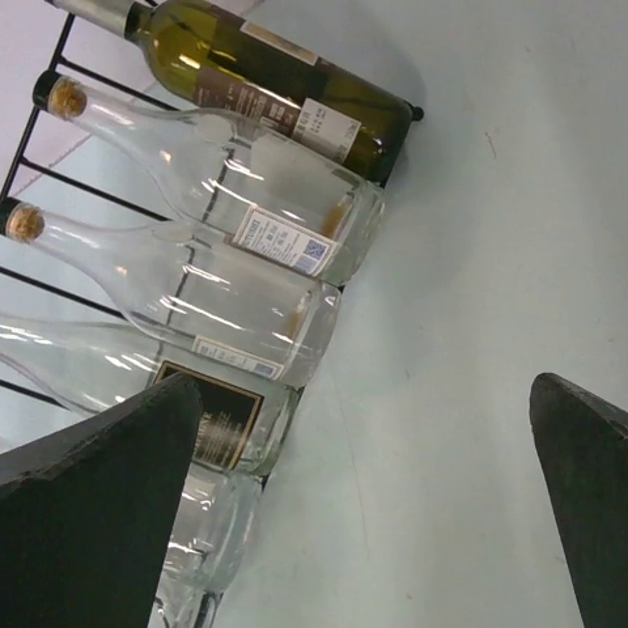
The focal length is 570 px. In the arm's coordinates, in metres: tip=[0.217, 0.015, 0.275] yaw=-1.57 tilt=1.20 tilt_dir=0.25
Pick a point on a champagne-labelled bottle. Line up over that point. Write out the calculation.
Champagne-labelled bottle: at (296, 209)
Spot straight below the gripper: (588, 424)
Offset right in the image ≈ -0.173 m
Offset up in the image ≈ 0.158 m
Image right, in the arm's axes = (cos(yaw), sin(yaw)) = (cos(-1.57), sin(-1.57)) = (0.001, -1.000)
Image up, in the arm's axes = (-sin(yaw), cos(yaw)) = (1.000, 0.001)
Move = offset right × image right + offset up × image up = -0.173 × (0.001, -1.000) + 0.158 × (1.000, 0.001) = (0.158, 0.173) m
Goal = tip + move = (0.217, 0.015) + (0.158, 0.173) = (0.375, 0.188) m
Distance to move = √(0.158² + 0.173²) = 0.234 m
Lined up to begin with (within 0.02 m)? 0.234 ≥ 0.02, so no
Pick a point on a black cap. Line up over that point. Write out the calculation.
Black cap: at (42, 90)
Spot straight below the gripper: (588, 424)
Offset right in the image ≈ -0.286 m
Offset up in the image ≈ 0.223 m
Image right, in the arm's axes = (cos(yaw), sin(yaw)) = (cos(-1.57), sin(-1.57)) = (0.001, -1.000)
Image up, in the arm's axes = (-sin(yaw), cos(yaw)) = (1.000, 0.001)
Move = offset right × image right + offset up × image up = -0.286 × (0.001, -1.000) + 0.223 × (1.000, 0.001) = (0.223, 0.286) m
Goal = tip + move = (0.217, 0.015) + (0.223, 0.286) = (0.440, 0.301) m
Distance to move = √(0.223² + 0.286²) = 0.363 m
Lined up to begin with (within 0.02 m)? 0.363 ≥ 0.02, so no
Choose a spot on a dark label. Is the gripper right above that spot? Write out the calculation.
Dark label: at (230, 404)
Spot straight below the gripper: (588, 424)
Offset right in the image ≈ -0.237 m
Offset up in the image ≈ 0.018 m
Image right, in the arm's axes = (cos(yaw), sin(yaw)) = (cos(-1.57), sin(-1.57)) = (0.001, -1.000)
Image up, in the arm's axes = (-sin(yaw), cos(yaw)) = (1.000, 0.001)
Move = offset right × image right + offset up × image up = -0.237 × (0.001, -1.000) + 0.018 × (1.000, 0.001) = (0.018, 0.237) m
Goal = tip + move = (0.217, 0.015) + (0.018, 0.237) = (0.235, 0.252) m
Distance to move = √(0.018² + 0.237²) = 0.238 m
Lined up (within 0.02 m)? 0.238 ≥ 0.02, so no
